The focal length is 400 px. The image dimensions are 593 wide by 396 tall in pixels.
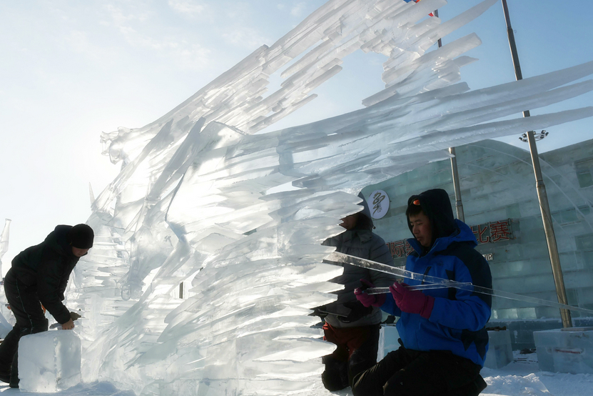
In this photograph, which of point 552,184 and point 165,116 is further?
point 552,184

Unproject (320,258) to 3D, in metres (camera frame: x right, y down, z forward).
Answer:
(0.11, 0.28, 1.89)

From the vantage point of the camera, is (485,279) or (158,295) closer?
(485,279)

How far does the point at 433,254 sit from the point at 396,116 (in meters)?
0.72

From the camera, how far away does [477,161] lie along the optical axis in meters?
8.70

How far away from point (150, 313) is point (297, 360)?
1.06 metres

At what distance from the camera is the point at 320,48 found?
7.81 feet

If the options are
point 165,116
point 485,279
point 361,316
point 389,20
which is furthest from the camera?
point 165,116

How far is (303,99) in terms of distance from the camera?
2.64 meters

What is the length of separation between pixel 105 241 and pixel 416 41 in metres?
2.96

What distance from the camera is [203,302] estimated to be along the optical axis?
80.6 inches

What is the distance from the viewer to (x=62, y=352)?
2.51m

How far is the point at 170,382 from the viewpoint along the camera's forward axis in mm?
2047

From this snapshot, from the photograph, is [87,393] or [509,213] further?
[509,213]

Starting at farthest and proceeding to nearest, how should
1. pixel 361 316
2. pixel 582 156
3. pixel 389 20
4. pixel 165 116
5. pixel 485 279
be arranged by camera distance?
1. pixel 582 156
2. pixel 165 116
3. pixel 361 316
4. pixel 389 20
5. pixel 485 279

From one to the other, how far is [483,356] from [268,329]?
1014 millimetres

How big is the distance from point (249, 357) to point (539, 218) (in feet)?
24.7

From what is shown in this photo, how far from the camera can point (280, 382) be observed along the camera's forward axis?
1.89 metres

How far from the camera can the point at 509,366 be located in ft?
17.6

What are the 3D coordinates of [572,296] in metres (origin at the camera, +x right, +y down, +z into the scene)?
(4.89, 1.73, 7.11)

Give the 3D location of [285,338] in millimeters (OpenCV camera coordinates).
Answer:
(-54, 665, 1916)

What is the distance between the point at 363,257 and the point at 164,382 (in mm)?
1404

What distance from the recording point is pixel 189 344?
205 centimetres
